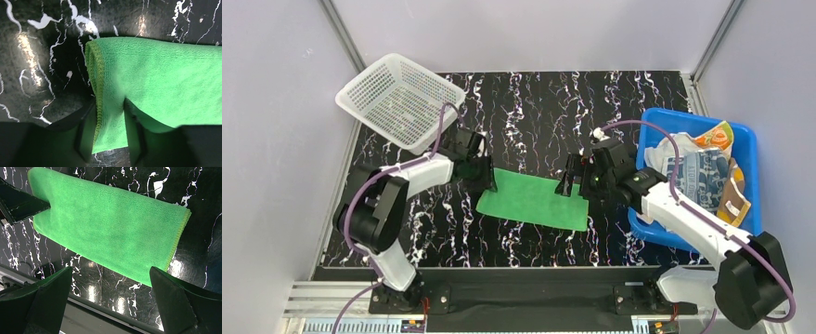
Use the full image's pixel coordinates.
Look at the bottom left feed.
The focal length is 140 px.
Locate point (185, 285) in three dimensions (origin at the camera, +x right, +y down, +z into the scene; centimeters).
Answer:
(4.9, 2.3, 9.1)

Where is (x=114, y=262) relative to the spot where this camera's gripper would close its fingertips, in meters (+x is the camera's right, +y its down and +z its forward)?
(0.007, -0.001, 0.101)

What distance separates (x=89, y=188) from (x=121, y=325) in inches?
11.47

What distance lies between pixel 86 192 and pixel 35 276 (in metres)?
0.323

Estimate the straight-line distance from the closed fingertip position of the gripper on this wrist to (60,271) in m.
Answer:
0.052

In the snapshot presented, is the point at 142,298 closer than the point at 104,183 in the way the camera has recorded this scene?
No

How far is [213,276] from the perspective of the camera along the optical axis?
0.646 ft

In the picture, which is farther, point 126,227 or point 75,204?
point 75,204

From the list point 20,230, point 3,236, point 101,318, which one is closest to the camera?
point 101,318

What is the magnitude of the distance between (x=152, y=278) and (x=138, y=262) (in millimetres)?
88

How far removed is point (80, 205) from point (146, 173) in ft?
0.400

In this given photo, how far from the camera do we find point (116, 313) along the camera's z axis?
305 millimetres

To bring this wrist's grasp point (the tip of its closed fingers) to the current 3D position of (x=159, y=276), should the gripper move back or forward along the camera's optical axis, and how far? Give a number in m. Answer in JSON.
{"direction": "back", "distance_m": 0.029}

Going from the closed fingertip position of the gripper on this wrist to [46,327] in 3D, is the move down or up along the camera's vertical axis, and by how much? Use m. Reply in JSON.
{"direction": "down", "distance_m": 0.031}

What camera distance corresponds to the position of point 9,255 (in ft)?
1.484

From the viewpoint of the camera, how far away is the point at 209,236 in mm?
186

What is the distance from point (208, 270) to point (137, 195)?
0.495ft

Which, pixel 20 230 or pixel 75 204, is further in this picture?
pixel 20 230

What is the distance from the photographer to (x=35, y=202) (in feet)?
0.859

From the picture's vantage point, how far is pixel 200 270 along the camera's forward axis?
0.203m

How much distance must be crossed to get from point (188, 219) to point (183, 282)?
0.430 ft

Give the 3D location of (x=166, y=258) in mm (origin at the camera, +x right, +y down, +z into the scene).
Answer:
(81, 10, 202)

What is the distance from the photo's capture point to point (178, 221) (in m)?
0.176

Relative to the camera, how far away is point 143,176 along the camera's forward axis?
8.01 inches

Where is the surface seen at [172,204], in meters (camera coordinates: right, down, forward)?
(0.079, -0.062, 0.177)

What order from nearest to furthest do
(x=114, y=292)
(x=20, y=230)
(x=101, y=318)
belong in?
1. (x=114, y=292)
2. (x=101, y=318)
3. (x=20, y=230)

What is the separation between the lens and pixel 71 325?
396 mm
